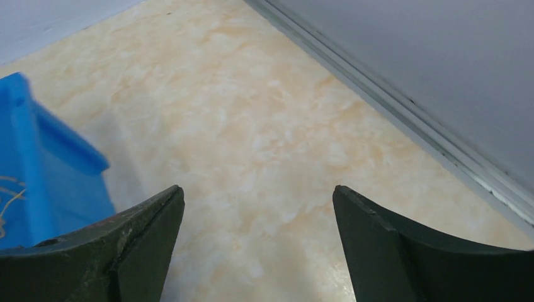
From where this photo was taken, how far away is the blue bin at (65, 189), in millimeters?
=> 211 mm
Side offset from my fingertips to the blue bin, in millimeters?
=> left by 153 mm
